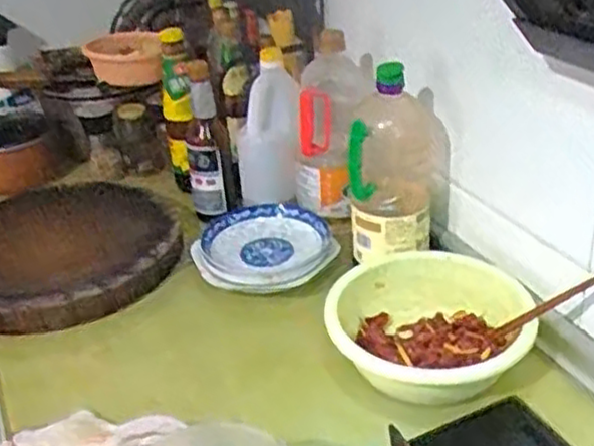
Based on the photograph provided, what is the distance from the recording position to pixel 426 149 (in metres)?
0.876

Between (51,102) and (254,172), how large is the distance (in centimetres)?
29.0

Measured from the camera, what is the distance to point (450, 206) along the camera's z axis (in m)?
0.941

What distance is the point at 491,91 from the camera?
2.757 feet

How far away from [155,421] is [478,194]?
1.541 ft

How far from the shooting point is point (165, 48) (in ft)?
3.126

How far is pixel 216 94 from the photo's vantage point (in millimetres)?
1005

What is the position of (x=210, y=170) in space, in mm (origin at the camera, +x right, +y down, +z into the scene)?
(-117, -71, 1016)

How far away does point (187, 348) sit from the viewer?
847mm

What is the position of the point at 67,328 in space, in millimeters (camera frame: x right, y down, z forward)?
(-276, 127, 907)

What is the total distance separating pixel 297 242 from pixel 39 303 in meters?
0.335

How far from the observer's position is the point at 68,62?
37.56 inches

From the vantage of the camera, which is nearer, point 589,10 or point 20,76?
point 589,10

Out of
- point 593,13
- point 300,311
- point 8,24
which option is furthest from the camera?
point 300,311

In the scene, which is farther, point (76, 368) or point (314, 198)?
point (314, 198)

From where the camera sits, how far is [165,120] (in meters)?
1.030

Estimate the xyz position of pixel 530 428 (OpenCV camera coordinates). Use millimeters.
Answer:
(225, 198, 715)

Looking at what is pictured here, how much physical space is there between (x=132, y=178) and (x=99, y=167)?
0.165 ft

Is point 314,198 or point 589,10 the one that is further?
point 314,198

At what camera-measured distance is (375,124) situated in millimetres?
838

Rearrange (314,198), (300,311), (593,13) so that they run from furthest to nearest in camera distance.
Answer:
1. (314,198)
2. (300,311)
3. (593,13)

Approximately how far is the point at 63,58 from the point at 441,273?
0.537 meters

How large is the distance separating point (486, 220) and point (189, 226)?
15.70 inches
